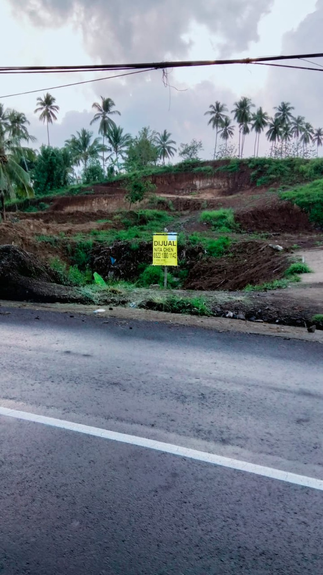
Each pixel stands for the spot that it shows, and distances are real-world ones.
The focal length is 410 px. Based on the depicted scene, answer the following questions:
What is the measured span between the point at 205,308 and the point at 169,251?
249cm

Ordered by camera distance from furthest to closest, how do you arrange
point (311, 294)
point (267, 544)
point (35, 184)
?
point (35, 184)
point (311, 294)
point (267, 544)

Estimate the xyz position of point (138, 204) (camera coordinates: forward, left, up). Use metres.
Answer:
(40.31, 2.29, 8.19)

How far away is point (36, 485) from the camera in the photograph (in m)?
2.96

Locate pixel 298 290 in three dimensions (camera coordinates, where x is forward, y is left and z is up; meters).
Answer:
(10.55, -3.55, -0.09)

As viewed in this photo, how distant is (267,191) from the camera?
37906 mm

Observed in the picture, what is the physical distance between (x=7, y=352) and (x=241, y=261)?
14.3 metres

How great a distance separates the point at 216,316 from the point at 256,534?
634 cm

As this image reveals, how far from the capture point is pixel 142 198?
34469 millimetres

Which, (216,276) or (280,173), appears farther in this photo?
(280,173)

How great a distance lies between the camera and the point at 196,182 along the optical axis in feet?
160

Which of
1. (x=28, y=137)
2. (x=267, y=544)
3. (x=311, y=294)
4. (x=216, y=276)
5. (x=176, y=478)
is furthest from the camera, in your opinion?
(x=28, y=137)

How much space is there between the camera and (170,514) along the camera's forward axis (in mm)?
2670

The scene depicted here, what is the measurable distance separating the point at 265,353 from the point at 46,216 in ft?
109

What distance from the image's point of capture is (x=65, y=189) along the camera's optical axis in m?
51.9

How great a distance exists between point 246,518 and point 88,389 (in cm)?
246

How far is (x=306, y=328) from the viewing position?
7668 millimetres

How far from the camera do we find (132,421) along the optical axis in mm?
3893

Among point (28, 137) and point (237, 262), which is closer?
point (237, 262)

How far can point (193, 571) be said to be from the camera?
2.25 m

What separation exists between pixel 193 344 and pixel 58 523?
13.5ft

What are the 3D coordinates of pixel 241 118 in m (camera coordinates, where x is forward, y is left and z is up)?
(62.53, -12.27, 25.93)

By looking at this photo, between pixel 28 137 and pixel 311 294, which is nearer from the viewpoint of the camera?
pixel 311 294
